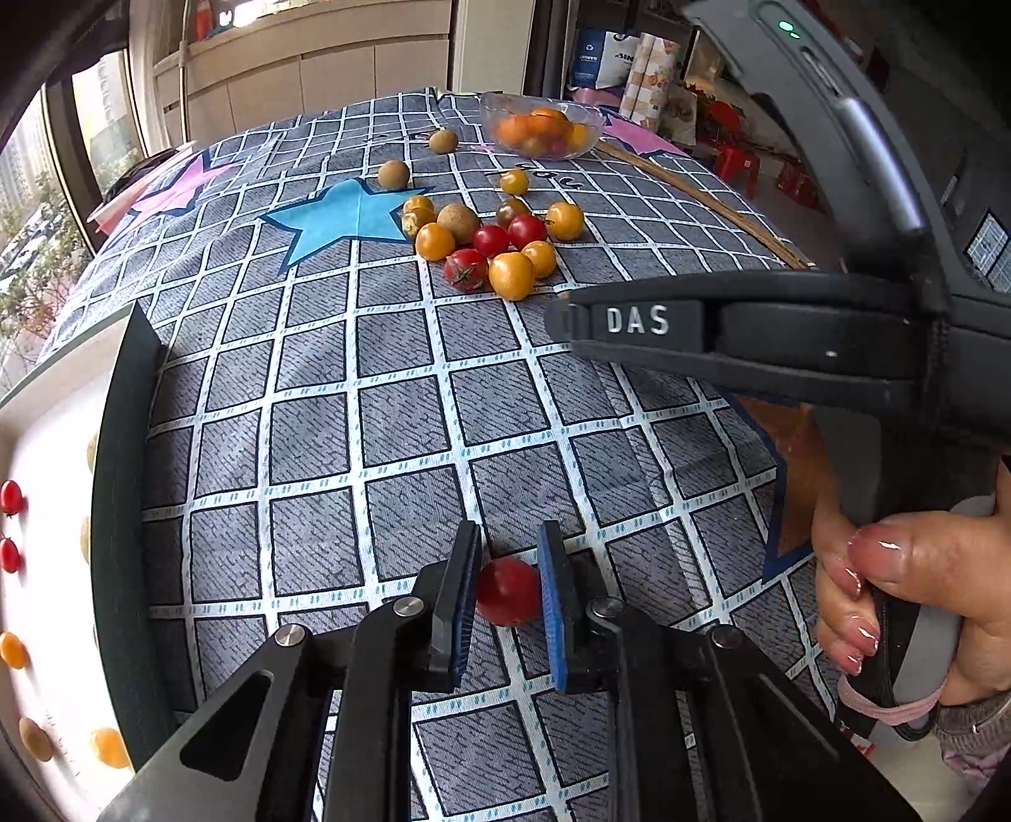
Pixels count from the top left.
How much jaw opening does the orange tomato at (510, 272) require, in cm? A rough figure will do. Format: JSON
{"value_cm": 2}
I'm wondering how far the red cherry tomato at (507, 583) is from the orange tomato at (510, 272). Give it in cm. A rough figure will do. Format: JSON
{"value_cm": 14}
Pick the nearer of the orange tomato at (510, 272) and the red cherry tomato at (507, 583). Format: JSON
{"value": "red cherry tomato"}
